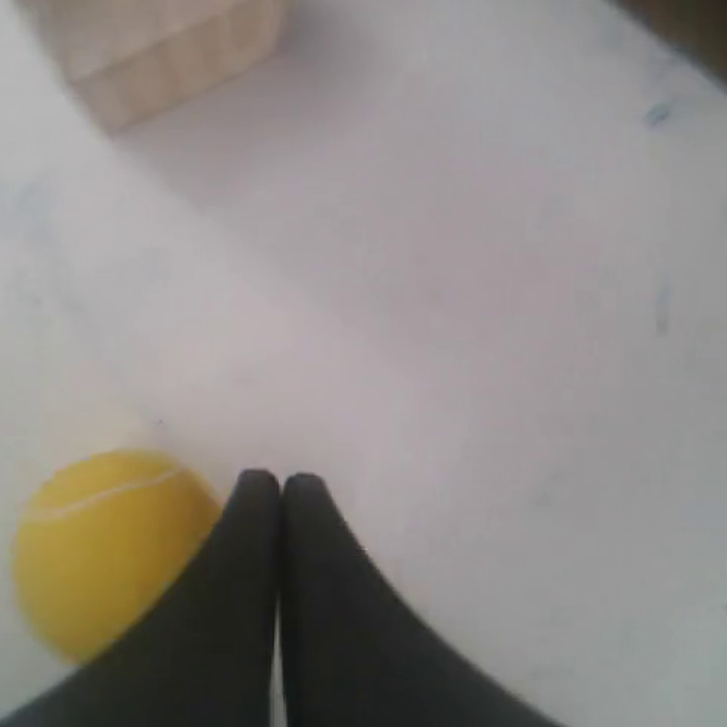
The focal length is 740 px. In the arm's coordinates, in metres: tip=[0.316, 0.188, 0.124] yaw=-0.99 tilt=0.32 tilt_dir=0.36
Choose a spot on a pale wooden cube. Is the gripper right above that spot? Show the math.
Pale wooden cube: pixel (170, 52)
Where the gripper would land: (246, 417)
Offset right in the picture ≈ -0.022 m
Offset up in the picture ≈ 0.096 m
Picture right, in the arm's axes = (cos(yaw), sin(yaw)) = (cos(-0.99), sin(-0.99)) = (0.549, -0.836)
Picture up, in the arm's axes = (-sin(yaw), cos(yaw)) = (0.836, 0.549)
Move = offset right · picture right + offset up · picture up = -0.022 · (0.549, -0.836) + 0.096 · (0.836, 0.549) = (0.068, 0.071) m
Target = tip + move = (0.316, 0.188) + (0.068, 0.071) = (0.384, 0.259) m
Length of the move = √(0.068² + 0.071²) = 0.098 m
Lined up (within 0.02 m)? 0.098 ≥ 0.02, so no
